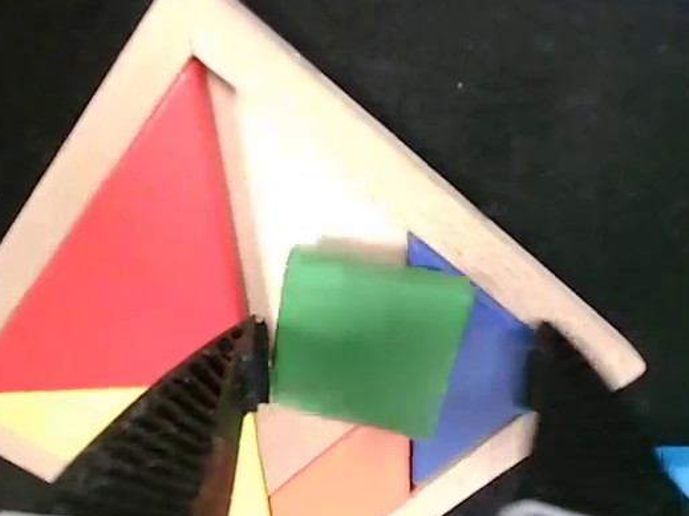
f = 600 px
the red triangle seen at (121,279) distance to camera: 13.0 centimetres.
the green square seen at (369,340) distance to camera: 12.7 centimetres.
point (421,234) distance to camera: 12.8 centimetres.
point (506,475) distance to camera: 16.1 centimetres.
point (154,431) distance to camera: 9.5 centimetres.
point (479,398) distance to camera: 14.6 centimetres.
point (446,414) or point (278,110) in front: Point (278,110).
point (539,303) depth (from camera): 13.4 centimetres.
